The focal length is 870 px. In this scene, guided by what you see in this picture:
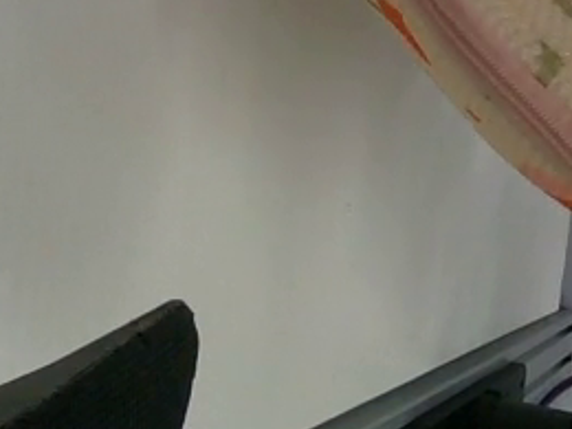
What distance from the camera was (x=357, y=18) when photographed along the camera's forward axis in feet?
1.126

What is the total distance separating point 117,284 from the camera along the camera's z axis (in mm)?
246

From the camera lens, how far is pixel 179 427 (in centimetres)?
14.7

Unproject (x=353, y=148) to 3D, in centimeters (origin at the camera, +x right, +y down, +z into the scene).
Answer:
(2.8, -2.7, 35.4)

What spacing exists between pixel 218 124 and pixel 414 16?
0.073 metres

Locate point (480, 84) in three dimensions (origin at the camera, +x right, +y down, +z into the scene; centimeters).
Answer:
(5.2, -3.5, 22.8)

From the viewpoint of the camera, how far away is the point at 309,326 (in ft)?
1.125

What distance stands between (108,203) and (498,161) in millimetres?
337

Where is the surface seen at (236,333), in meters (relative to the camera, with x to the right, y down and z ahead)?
(-0.016, 0.040, 0.300)

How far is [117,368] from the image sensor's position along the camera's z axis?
122 millimetres

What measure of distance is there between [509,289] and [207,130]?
0.362 metres

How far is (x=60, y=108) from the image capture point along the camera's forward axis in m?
0.221

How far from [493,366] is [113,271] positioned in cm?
36.8

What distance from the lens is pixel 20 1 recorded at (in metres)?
0.207

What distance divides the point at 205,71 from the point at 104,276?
68 millimetres

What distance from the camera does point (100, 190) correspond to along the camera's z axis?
0.237 m

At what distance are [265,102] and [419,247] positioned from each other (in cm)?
16.4

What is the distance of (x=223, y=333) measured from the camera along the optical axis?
0.964ft
